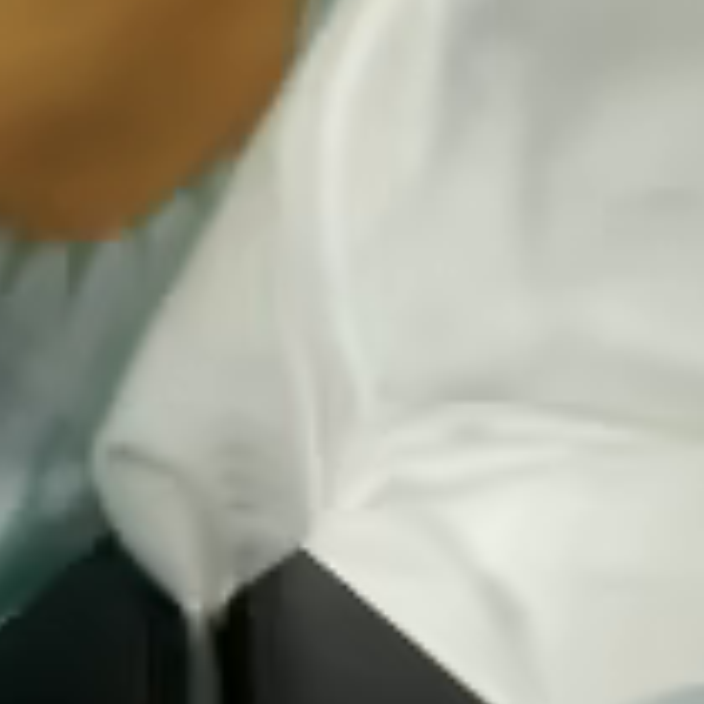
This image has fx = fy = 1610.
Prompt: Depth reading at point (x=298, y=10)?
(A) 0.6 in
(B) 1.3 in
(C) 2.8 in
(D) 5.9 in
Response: (D)

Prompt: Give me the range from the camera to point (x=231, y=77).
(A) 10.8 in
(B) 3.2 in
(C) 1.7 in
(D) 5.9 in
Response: (D)

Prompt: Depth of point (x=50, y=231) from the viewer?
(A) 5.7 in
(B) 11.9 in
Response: (A)

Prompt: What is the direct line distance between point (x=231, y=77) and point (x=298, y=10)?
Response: 0.3 in

